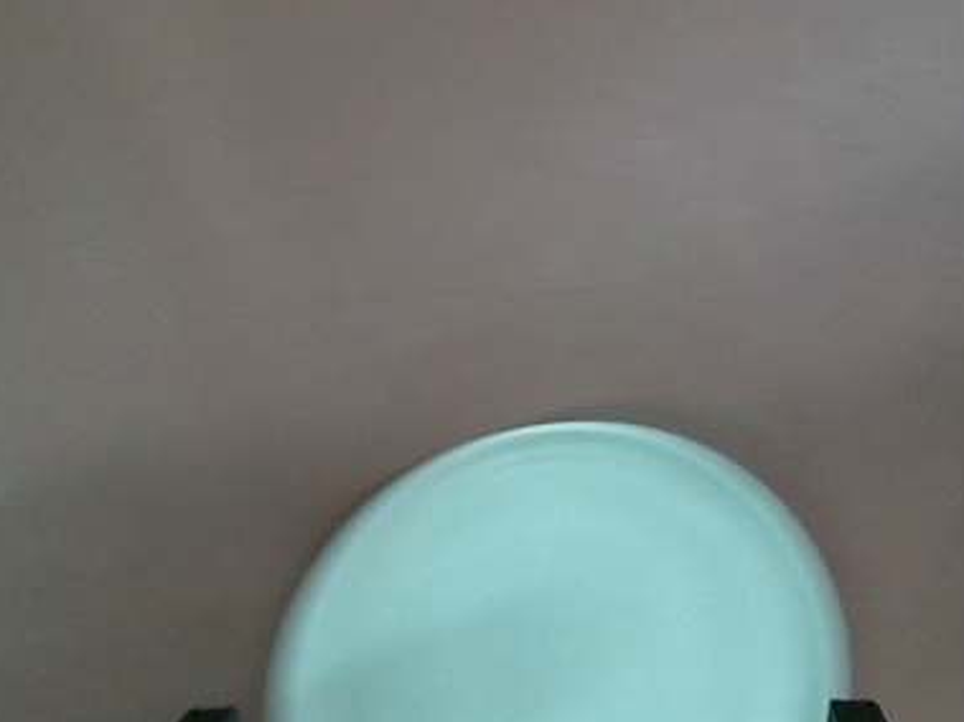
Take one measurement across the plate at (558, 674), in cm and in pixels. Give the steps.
Physical size ~ 21.2 cm
Edges: (270, 687), (845, 687)
Size in pixels = 845 - 270 = 575 px
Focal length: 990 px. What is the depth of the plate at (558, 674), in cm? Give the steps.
Distance = focal length * physical size / size in pixels = 990 * 21.2 / 575 = 36.5 cm
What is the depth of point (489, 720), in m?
0.362
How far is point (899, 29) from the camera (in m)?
0.388
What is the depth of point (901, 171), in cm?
39.1
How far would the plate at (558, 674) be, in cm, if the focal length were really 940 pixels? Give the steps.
Distance = focal length * physical size / size in pixels = 940 * 21.2 / 575 = 34.7 cm
